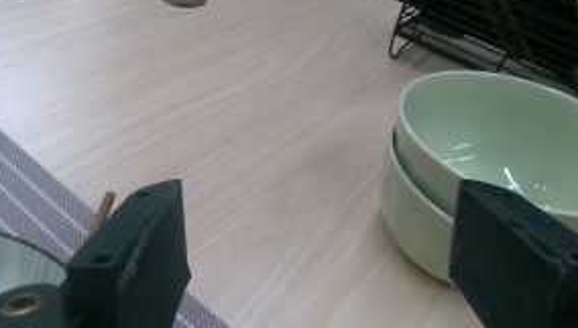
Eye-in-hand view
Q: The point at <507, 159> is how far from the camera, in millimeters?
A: Somewhere near 279 millimeters.
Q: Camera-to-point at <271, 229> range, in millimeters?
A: 260 millimeters.
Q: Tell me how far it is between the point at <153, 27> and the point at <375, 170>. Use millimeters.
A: Estimated: 250 millimeters.
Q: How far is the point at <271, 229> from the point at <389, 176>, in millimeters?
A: 76 millimeters or so.
